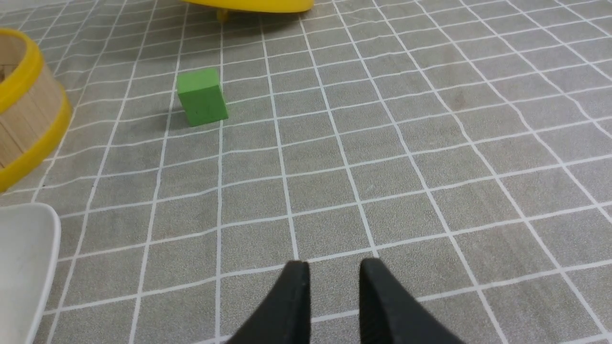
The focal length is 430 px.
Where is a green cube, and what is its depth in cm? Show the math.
Location: (201, 96)
Opposite edges: (194, 71), (207, 123)
Size in the image = sqrt((207 - 194)^2 + (123 - 71)^2) = 54 px
True size ≈ 4.9 cm
Depth = focal length * true size / size in the image = 430 * 4.9 / 54 = 39.0 cm
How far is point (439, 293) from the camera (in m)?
0.244
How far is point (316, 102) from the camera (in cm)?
40.5
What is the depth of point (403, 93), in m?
0.398
